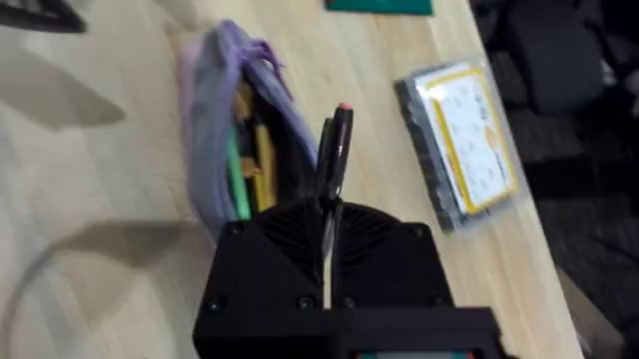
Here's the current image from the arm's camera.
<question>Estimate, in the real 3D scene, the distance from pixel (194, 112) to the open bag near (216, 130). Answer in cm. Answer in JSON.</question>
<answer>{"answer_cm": 6.9}</answer>
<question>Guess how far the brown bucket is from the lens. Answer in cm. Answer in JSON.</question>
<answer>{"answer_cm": null}</answer>
